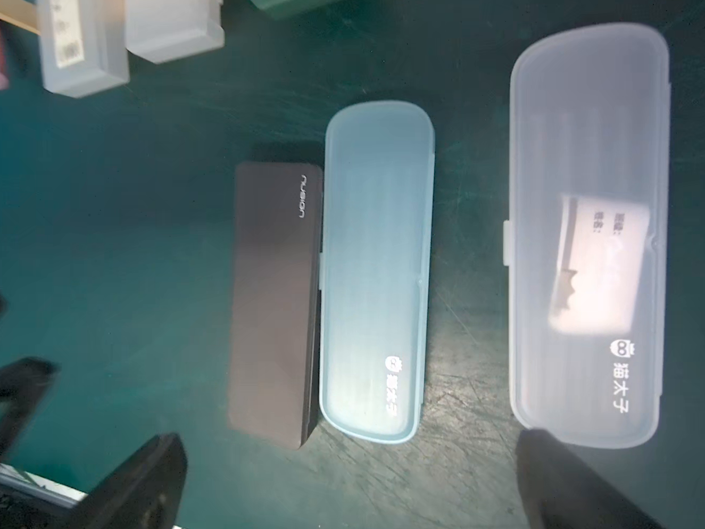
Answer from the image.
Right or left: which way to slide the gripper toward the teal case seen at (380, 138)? Right
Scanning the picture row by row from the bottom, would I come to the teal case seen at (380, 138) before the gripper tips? No
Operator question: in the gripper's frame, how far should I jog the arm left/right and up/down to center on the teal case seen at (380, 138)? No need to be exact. Right 0.02 meters, up 0.05 meters
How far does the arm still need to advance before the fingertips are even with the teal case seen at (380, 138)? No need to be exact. 0.18 meters
